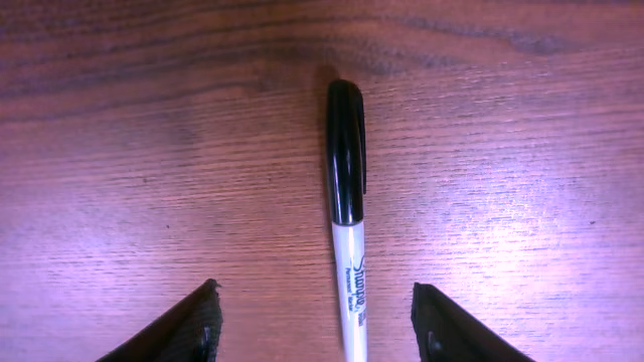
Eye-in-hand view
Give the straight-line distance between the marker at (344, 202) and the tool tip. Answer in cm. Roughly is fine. 3 centimetres
